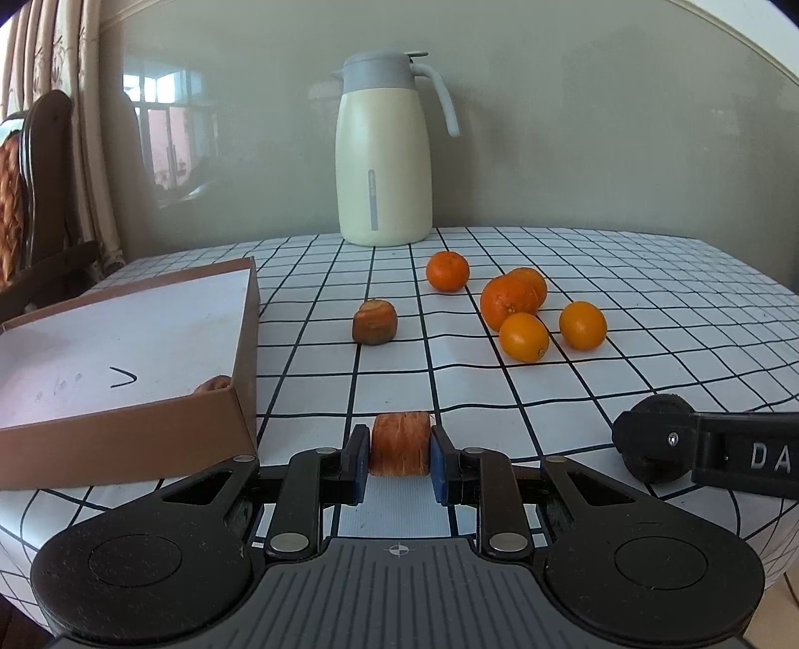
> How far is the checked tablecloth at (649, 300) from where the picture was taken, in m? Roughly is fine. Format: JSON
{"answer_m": 0.32}
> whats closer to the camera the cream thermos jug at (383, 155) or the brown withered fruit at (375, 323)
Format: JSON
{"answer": "brown withered fruit"}
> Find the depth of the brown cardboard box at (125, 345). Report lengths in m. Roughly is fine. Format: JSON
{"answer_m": 0.27}
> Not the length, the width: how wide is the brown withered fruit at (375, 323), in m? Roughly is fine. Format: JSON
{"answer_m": 0.03}
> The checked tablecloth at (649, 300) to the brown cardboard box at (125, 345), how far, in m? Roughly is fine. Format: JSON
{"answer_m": 0.50}
